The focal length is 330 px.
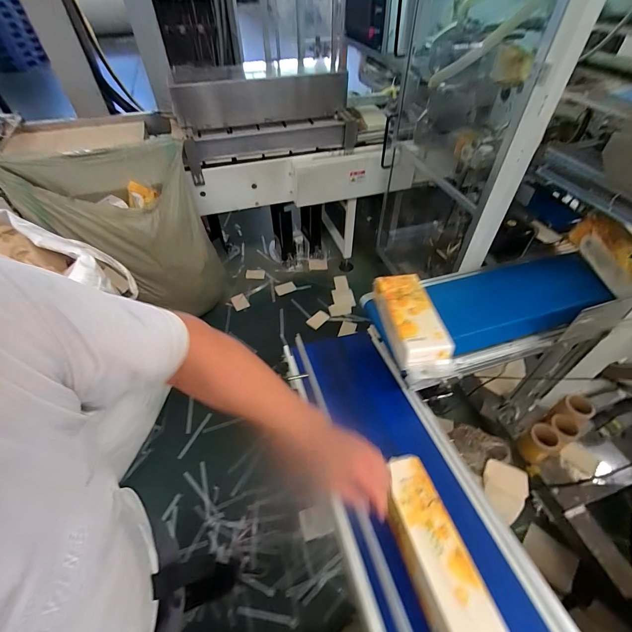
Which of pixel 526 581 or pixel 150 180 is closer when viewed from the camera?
pixel 526 581

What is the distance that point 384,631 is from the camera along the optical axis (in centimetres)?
64.6

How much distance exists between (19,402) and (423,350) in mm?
822

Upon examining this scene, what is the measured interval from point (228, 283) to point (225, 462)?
1083 millimetres

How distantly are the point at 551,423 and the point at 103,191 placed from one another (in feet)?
6.80

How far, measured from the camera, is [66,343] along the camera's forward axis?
0.850 ft

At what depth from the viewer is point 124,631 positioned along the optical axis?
1.018 feet

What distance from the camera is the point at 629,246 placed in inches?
44.53

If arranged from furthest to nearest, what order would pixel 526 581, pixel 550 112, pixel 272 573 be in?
pixel 272 573 > pixel 550 112 > pixel 526 581

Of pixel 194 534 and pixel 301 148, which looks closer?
pixel 194 534

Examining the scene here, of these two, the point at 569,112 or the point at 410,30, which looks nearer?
the point at 569,112

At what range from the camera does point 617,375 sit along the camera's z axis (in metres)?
1.34

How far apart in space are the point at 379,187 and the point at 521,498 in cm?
151.6

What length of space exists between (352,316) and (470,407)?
2.611 ft

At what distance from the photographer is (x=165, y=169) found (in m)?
1.48

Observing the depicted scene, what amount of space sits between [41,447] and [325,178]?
1719 millimetres

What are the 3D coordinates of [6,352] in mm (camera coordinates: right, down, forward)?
(-203, 24, 215)

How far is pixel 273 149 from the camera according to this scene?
1.59m

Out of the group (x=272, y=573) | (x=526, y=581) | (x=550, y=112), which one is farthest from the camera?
(x=272, y=573)

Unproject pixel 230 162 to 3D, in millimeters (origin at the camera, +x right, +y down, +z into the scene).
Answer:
(-413, -740, 1581)

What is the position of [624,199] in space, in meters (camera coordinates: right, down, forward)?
(0.928, -0.350, 0.987)

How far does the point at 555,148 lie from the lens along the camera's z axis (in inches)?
48.45

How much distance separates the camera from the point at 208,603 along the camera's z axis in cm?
113.3
